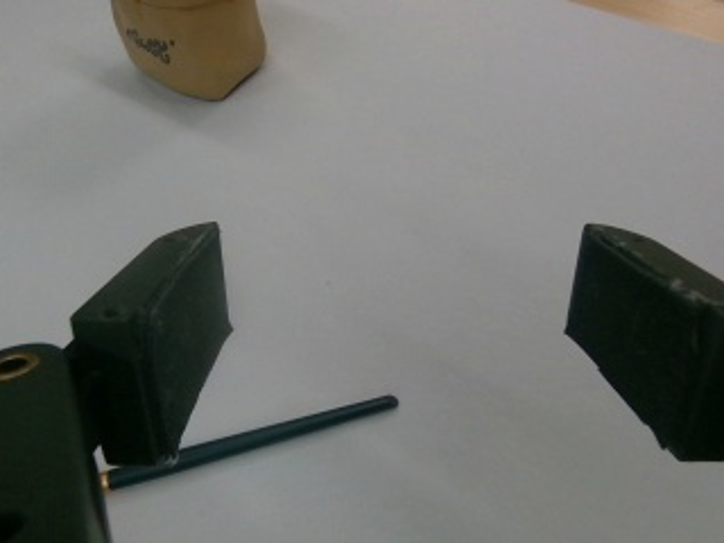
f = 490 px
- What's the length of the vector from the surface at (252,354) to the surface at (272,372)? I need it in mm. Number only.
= 12
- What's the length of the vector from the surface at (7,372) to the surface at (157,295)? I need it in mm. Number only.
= 22
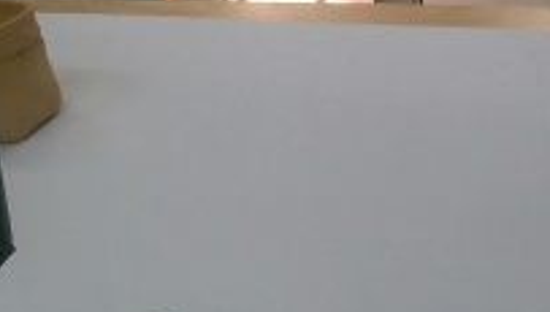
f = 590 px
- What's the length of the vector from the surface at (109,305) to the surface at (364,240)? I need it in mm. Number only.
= 119
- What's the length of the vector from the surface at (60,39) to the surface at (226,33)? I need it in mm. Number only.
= 158
